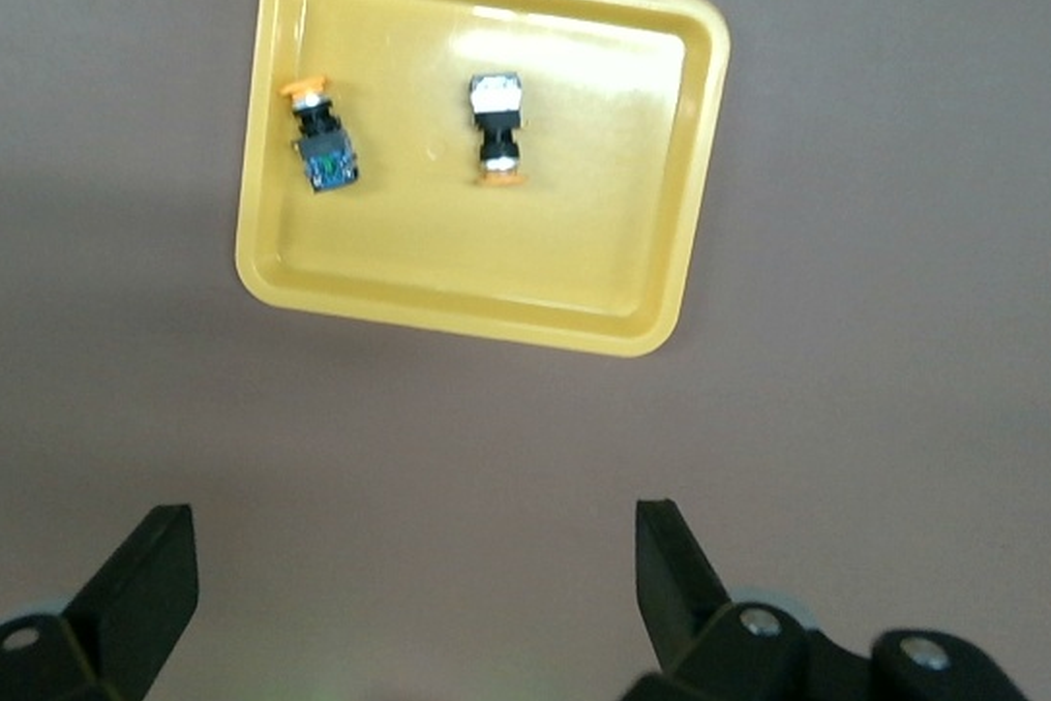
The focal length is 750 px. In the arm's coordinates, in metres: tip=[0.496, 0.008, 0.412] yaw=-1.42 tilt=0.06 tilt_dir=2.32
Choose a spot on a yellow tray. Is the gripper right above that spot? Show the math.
Yellow tray: pixel (570, 258)
Where the gripper would land: (473, 237)
Error right in the image ≈ 0.074 m
Error up in the image ≈ -0.016 m
Image right, in the arm's axes = (cos(yaw), sin(yaw)) = (cos(-1.42), sin(-1.42)) = (0.150, -0.989)
Image up, in the arm's axes = (-sin(yaw), cos(yaw)) = (0.989, 0.150)
Move = error right * image right + error up * image up = 0.074 * (0.150, -0.989) + (-0.016) * (0.989, 0.150) = (-0.005, -0.076) m
New position = tip + move = (0.496, 0.008) + (-0.005, -0.076) = (0.491, -0.068) m
Distance to move = sqrt((-0.005)^2 + (-0.076)^2) = 0.076 m
Lined up (within 0.02 m)? 0.076 >= 0.02, so no
